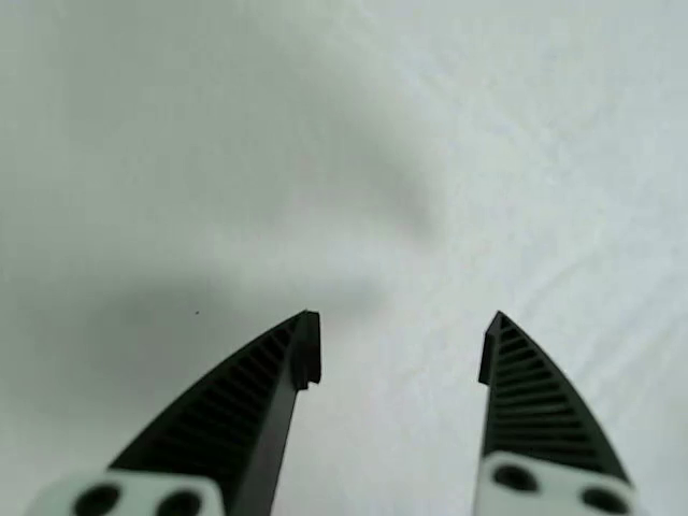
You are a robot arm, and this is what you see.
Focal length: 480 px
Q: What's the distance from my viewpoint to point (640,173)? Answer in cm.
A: 14.9 cm or so.
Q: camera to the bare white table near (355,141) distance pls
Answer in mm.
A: It's 153 mm away.
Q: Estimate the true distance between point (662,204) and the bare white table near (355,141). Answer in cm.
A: Somewhere around 9.7 cm.
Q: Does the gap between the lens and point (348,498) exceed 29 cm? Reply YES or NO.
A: NO.
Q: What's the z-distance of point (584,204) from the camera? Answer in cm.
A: It's 15.1 cm away.
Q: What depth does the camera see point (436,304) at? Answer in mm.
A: Looks like 159 mm.
